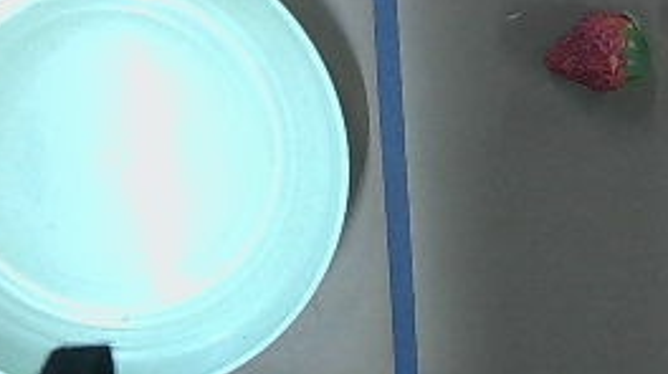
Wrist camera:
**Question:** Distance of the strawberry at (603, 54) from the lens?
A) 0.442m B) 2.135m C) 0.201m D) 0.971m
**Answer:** A)

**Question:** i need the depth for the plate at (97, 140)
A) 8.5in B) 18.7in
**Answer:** B)

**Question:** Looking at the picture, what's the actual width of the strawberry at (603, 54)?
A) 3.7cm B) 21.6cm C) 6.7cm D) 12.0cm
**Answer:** A)

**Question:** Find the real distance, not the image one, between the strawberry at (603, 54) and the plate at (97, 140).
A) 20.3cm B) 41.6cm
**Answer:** A)

